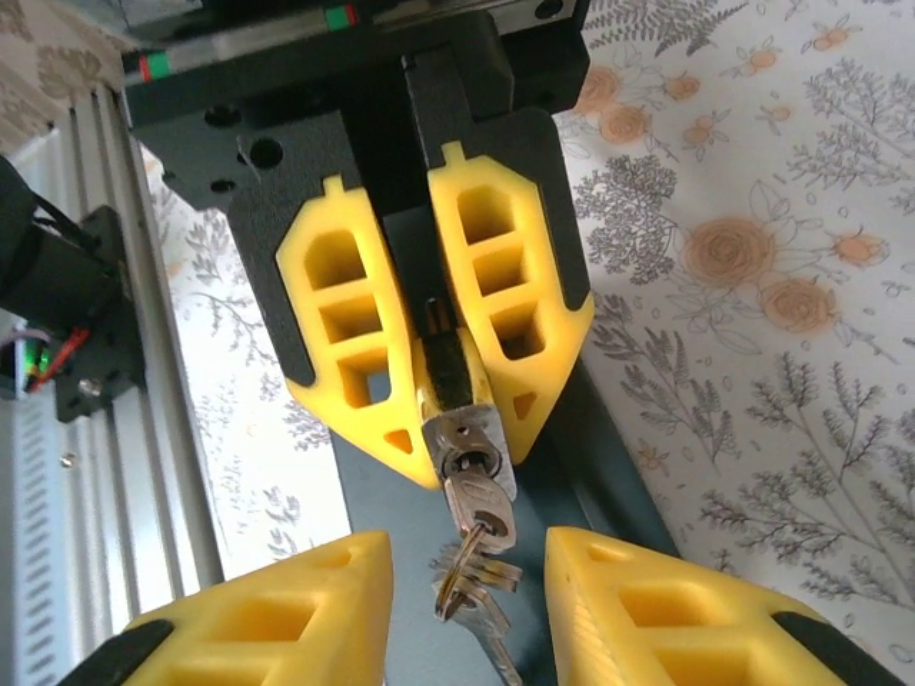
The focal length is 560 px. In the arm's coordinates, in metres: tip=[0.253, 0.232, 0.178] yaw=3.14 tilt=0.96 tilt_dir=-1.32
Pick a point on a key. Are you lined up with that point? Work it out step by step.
Key: pixel (485, 503)
Going straight down, the gripper lands at: (477, 558)
Offset right in the picture ~ 0.001 m
Offset up in the picture ~ 0.009 m
Picture right, in the arm's axes = (cos(yaw), sin(yaw)) = (cos(3.14), sin(3.14)) = (-1.000, 0.002)
Picture up, in the arm's axes = (-sin(yaw), cos(yaw)) = (-0.002, -1.000)
Move = offset right * picture right + offset up * picture up = 0.001 * (-1.000, 0.002) + 0.009 * (-0.002, -1.000) = (-0.001, -0.009) m
New position = tip + move = (0.253, 0.232) + (-0.001, -0.009) = (0.252, 0.223) m
Length of the move = sqrt((-0.001)**2 + (-0.009)**2) = 0.009 m
Lined up (within 0.02 m)? 0.009 < 0.02, so yes
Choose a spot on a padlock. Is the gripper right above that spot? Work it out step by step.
Padlock: pixel (461, 430)
Going straight down, the gripper lands at: (477, 558)
Offset right in the picture ~ -0.001 m
Offset up in the picture ~ 0.022 m
Picture right, in the arm's axes = (cos(yaw), sin(yaw)) = (cos(3.14), sin(3.14)) = (-1.000, 0.002)
Picture up, in the arm's axes = (-sin(yaw), cos(yaw)) = (-0.002, -1.000)
Move = offset right * picture right + offset up * picture up = -0.001 * (-1.000, 0.002) + 0.022 * (-0.002, -1.000) = (0.001, -0.022) m
New position = tip + move = (0.253, 0.232) + (0.001, -0.022) = (0.254, 0.210) m
Length of the move = sqrt(0.001**2 + (-0.022)**2) = 0.022 m
Lined up (within 0.02 m)? 0.022 >= 0.02, so no
